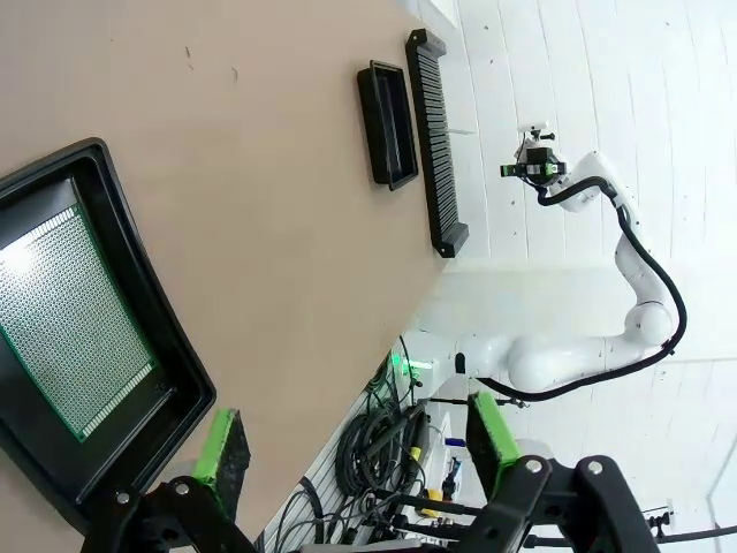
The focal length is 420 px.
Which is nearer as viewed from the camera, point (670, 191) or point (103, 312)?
point (103, 312)

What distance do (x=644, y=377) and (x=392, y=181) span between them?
2228mm

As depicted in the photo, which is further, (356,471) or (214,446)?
(356,471)

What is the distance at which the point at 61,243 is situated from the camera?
18.8 centimetres

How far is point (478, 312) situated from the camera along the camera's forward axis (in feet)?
6.881

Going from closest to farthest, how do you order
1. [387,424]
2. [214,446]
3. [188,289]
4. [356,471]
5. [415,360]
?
[214,446]
[188,289]
[356,471]
[387,424]
[415,360]

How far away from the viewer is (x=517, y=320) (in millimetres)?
2019

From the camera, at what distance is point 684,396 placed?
1915 millimetres

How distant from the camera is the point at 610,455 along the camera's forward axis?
2.259 m

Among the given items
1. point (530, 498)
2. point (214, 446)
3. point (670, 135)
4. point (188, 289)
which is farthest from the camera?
point (670, 135)

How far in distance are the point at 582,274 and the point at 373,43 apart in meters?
1.647

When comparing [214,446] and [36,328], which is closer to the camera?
[214,446]

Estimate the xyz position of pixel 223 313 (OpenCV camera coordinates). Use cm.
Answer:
(-11.4, 2.5, 31.6)

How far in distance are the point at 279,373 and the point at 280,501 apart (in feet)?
0.436

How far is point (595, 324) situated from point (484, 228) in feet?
2.459

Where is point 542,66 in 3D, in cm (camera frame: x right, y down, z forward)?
(83.8, -103.1, 168.6)

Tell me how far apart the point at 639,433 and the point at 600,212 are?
147.8 centimetres

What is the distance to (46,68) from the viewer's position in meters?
0.164

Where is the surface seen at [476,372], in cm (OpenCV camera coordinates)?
(27.7, 23.2, 102.4)

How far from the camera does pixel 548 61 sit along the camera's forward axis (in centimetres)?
166.6

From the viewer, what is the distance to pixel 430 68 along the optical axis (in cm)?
79.9

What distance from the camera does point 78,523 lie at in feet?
0.517

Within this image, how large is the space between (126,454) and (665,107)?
7.389 feet
